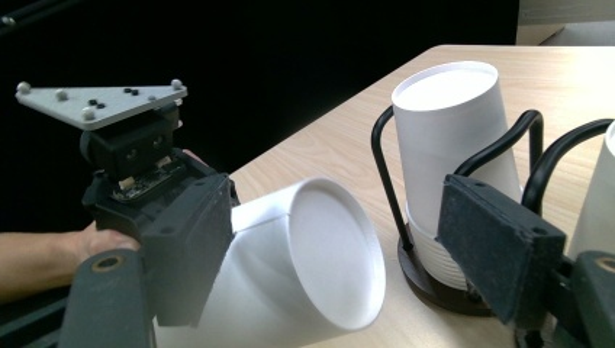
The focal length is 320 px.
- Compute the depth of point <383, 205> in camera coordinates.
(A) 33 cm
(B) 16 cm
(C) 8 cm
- A
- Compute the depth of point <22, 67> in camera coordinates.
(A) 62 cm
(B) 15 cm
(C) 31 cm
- A
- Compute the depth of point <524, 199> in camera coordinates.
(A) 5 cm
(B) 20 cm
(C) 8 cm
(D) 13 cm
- D
